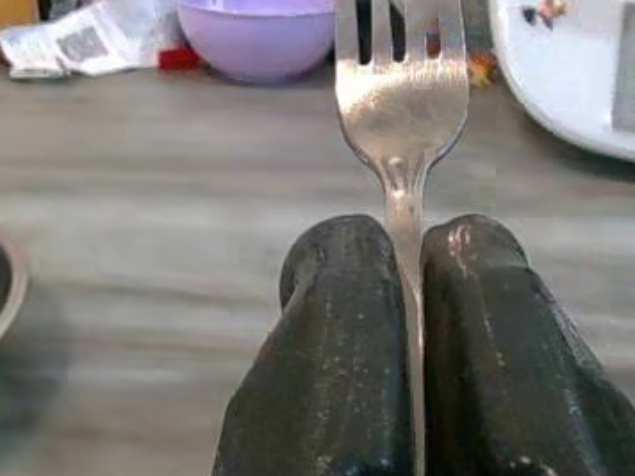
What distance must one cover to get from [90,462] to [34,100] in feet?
1.236

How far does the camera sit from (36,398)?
0.238 metres

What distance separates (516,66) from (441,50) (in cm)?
33.7

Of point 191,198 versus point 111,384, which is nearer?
point 111,384

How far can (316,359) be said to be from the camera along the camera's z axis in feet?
0.219

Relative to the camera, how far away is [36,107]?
51.1cm

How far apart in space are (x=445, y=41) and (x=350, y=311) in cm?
7.0

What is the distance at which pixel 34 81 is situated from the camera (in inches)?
22.39

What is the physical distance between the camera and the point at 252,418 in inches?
2.49

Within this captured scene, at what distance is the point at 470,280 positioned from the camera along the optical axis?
3.11 inches

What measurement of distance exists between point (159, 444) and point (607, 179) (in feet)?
1.045

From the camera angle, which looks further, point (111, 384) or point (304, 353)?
point (111, 384)

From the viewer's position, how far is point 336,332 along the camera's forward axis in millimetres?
70

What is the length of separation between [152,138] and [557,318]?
41.7 cm

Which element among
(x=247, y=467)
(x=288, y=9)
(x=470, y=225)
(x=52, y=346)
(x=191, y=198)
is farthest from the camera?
(x=288, y=9)

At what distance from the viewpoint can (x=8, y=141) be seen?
1.468ft

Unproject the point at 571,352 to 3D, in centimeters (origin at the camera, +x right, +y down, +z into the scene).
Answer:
(2.4, 1.1, 6.8)

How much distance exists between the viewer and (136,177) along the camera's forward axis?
0.403 m

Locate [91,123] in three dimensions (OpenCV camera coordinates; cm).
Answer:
(-15.2, -7.8, 48.4)

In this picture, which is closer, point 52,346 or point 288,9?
point 52,346

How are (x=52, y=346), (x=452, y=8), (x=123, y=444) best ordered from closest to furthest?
1. (x=452, y=8)
2. (x=123, y=444)
3. (x=52, y=346)

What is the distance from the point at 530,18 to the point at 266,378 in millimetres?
431

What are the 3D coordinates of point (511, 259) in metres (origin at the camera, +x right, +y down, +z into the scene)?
(0.023, 0.002, 0.084)
